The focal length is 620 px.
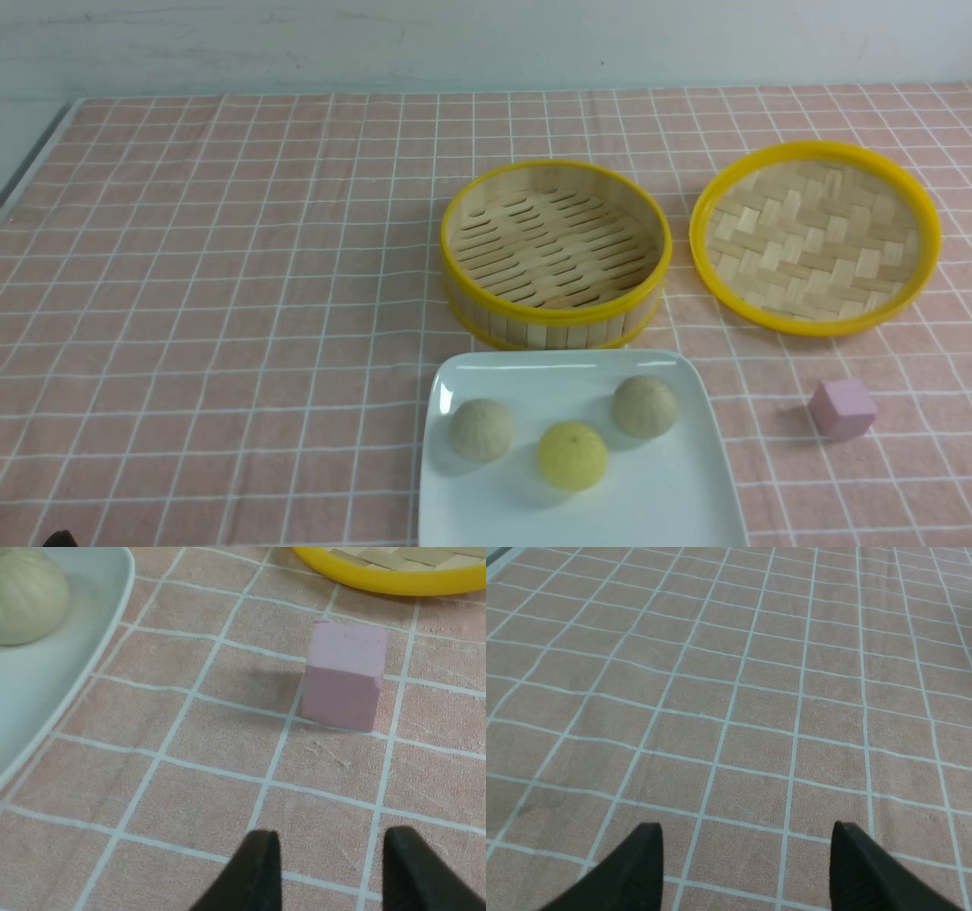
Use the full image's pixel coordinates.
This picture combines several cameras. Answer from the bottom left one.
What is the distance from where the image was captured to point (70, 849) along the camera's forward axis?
241 millimetres

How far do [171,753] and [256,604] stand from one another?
0.377 ft

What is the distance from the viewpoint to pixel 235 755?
0.272 m

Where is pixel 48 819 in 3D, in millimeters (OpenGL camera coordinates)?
(-75, -35, -251)

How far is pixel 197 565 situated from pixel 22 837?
7.70 inches

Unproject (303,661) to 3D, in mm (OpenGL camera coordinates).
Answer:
(31, 34, -313)

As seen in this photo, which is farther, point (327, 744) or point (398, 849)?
point (327, 744)

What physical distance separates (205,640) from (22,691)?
9.1 cm

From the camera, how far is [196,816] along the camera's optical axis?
0.821 feet

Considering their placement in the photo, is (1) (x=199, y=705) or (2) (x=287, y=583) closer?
(1) (x=199, y=705)

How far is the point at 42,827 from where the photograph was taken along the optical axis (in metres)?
0.249

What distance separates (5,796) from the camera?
0.260 meters

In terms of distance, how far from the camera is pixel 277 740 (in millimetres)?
277

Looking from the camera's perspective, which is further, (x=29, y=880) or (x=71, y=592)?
(x=71, y=592)

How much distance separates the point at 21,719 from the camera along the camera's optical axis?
0.282 meters

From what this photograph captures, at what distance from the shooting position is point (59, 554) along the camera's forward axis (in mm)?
351

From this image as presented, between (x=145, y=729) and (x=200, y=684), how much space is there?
37mm
